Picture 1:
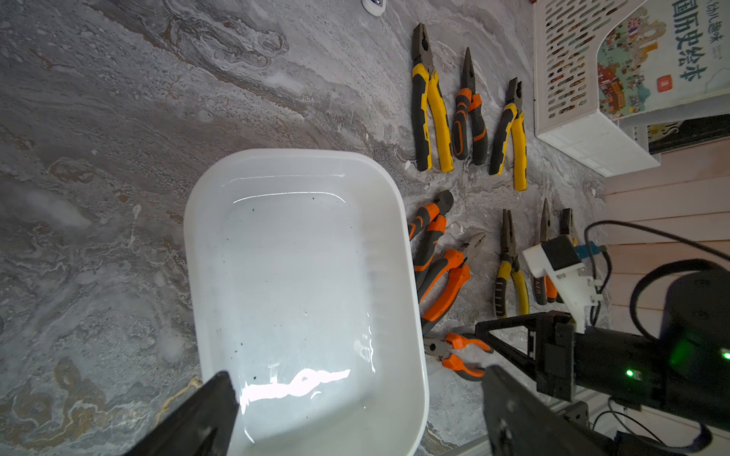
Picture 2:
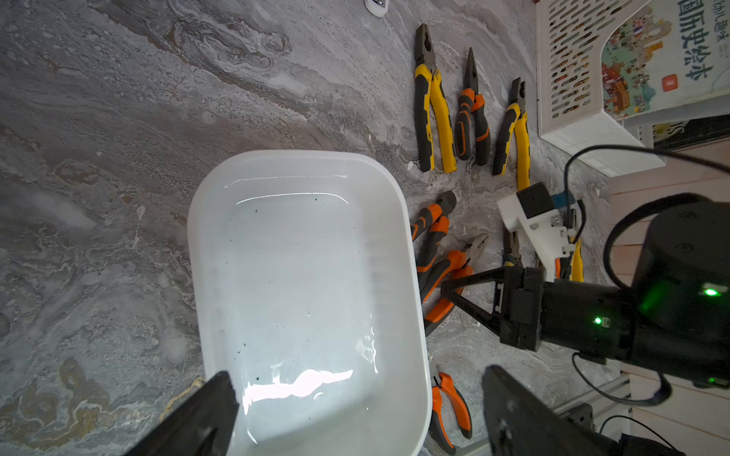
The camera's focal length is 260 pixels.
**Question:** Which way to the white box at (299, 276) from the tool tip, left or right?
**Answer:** Left

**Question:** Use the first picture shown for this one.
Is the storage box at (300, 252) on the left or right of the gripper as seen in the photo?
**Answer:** Left

